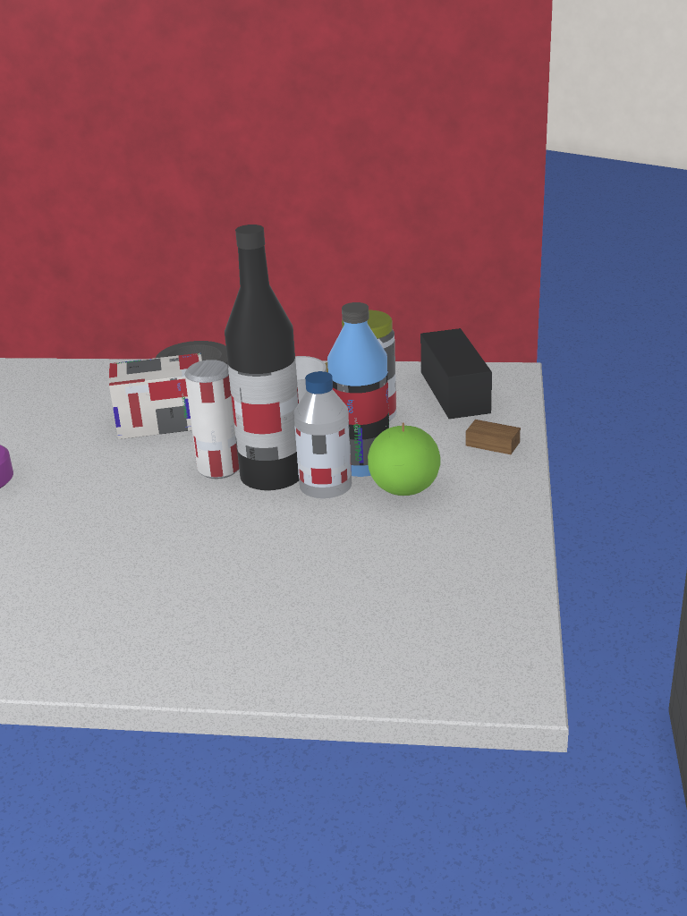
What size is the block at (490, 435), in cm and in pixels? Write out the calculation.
Actual size ≈ 6.5 cm
Edges: (465, 431), (519, 441)
Apparent size = √((519 - 465)² + (441 - 431)²) = 55 px
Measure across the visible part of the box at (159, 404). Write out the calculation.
Actual size ≈ 9.5 cm
Edges: (154, 359), (162, 432)
Apparent size = √((162 - 154)² + (432 - 359)²) = 73 px
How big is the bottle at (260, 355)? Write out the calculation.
Actual size ≈ 30.5 cm
Edges: (250, 224), (271, 489)
Apparent size = √((271 - 250)² + (489 - 224)²) = 266 px
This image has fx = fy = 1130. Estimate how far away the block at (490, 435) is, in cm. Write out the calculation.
Distance from the camera = focal length · actual size / apparent size = 1130 · 6.5 / 55 = 133.5 cm
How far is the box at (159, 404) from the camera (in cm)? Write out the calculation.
Distance from the camera = focal length · actual size / apparent size = 1130 · 9.5 / 73 = 147.1 cm
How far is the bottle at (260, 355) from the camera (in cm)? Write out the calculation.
Distance from the camera = focal length · actual size / apparent size = 1130 · 30.5 / 266 = 129.6 cm
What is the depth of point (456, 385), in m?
1.420
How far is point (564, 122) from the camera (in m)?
4.672
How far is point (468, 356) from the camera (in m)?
1.461
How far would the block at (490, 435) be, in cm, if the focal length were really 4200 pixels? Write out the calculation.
Distance from the camera = focal length · actual size / apparent size = 4200 · 6.5 / 55 = 496.4 cm
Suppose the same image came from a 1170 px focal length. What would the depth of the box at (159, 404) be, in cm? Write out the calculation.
Distance from the camera = focal length · actual size / apparent size = 1170 · 9.5 / 73 = 152.3 cm
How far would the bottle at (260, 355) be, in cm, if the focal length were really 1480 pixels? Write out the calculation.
Distance from the camera = focal length · actual size / apparent size = 1480 · 30.5 / 266 = 169.7 cm
